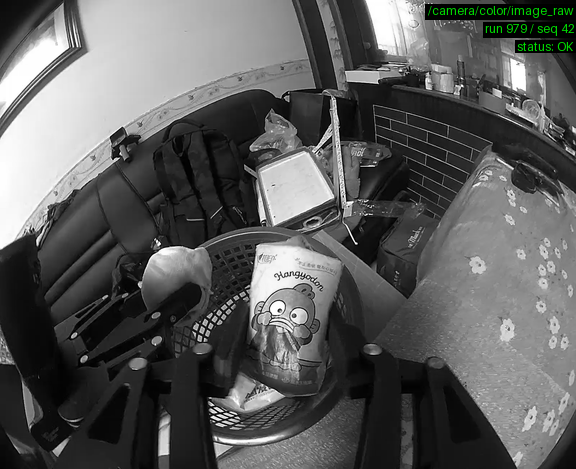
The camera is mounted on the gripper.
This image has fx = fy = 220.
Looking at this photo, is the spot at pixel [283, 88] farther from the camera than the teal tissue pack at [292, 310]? Yes.
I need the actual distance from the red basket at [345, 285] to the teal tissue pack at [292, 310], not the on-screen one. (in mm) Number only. 85
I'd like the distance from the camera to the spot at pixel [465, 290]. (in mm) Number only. 163
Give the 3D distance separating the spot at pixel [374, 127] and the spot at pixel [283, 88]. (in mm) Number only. 643
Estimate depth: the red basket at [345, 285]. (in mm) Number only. 170
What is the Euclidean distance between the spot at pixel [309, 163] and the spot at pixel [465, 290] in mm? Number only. 652
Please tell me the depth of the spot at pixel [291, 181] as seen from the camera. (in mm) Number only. 712
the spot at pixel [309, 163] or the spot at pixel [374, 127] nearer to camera spot at pixel [309, 163]
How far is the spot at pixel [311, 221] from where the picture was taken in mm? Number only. 647
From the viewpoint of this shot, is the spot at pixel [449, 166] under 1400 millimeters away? Yes.
